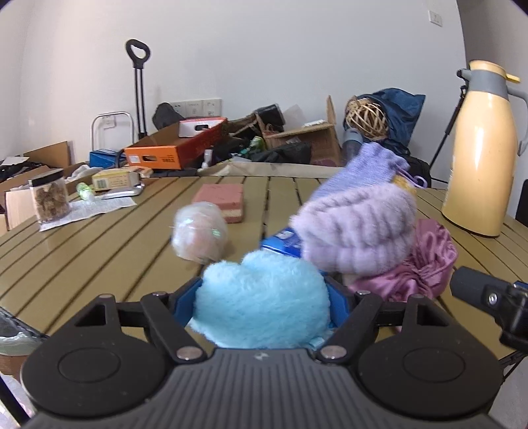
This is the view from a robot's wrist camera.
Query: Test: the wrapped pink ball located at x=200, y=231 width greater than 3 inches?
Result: Nope
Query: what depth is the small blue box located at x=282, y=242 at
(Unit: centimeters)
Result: Roughly 24.2 centimeters.
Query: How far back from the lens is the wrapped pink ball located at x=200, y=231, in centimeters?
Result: I'd estimate 23.4 centimeters.
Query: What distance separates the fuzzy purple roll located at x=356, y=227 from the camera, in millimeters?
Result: It's 161 millimeters away.
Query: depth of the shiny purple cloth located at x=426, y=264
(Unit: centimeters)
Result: Depth: 18.2 centimeters.
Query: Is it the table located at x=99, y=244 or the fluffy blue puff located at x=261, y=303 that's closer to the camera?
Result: The fluffy blue puff is closest.
